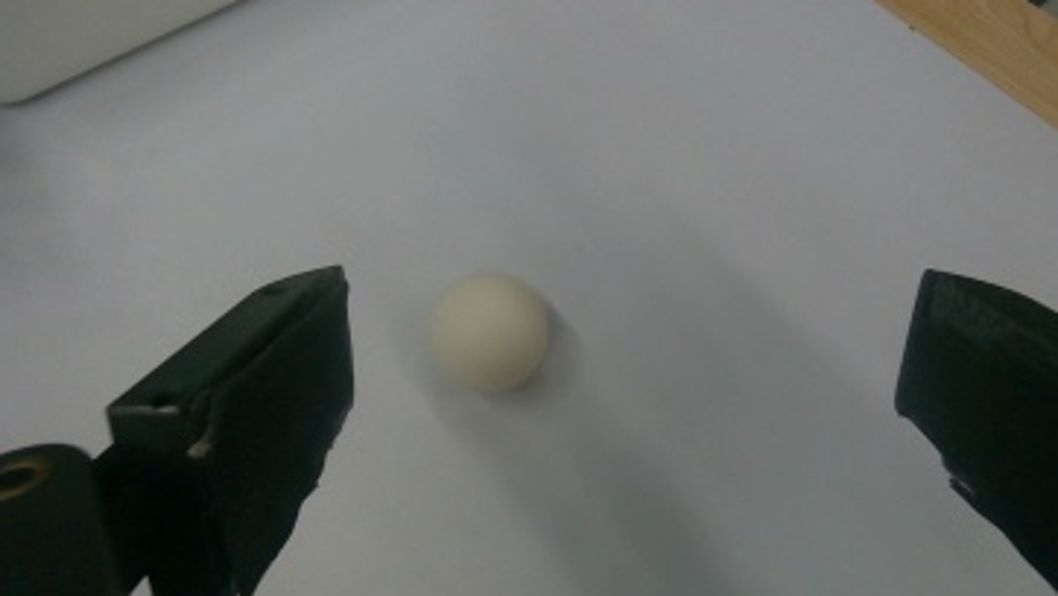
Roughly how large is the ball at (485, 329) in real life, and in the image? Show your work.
True size ≈ 4.0 cm
Endpoints: (436, 305), (546, 360)
Apparent size = √((546 − 436)² + (360 − 305)²) = 123 px
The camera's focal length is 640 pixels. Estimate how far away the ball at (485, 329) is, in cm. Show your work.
Distance = focal length × true size ÷ apparent size = 640 × 4.0 ÷ 123 = 20.8 cm
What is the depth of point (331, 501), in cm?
20.9
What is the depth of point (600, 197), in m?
0.265
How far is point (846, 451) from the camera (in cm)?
22.3
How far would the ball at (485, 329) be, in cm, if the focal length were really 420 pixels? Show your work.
Distance = focal length × true size ÷ apparent size = 420 × 4.0 ÷ 123 = 13.7 cm
